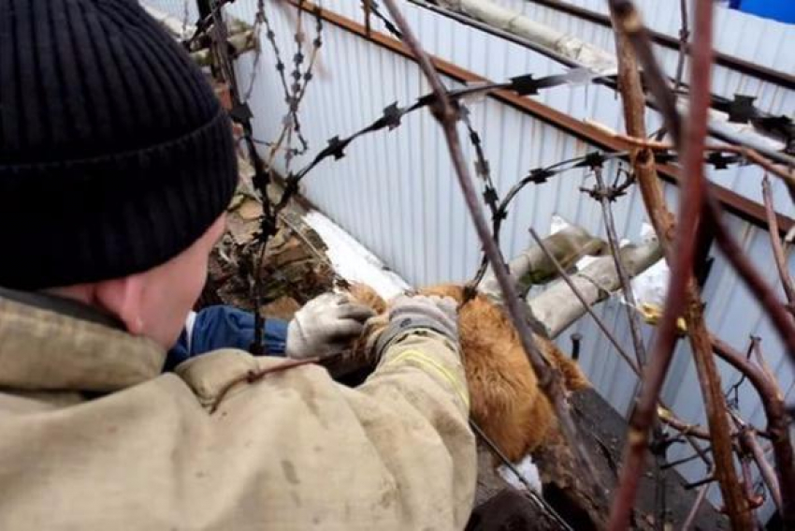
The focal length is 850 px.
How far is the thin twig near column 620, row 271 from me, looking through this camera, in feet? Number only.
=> 4.1
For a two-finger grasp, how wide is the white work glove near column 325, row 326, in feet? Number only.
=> 0.3
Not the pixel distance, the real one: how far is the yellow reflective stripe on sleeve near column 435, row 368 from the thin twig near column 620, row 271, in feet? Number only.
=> 1.0
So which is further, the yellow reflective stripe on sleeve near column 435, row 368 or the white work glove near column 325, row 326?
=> white work glove
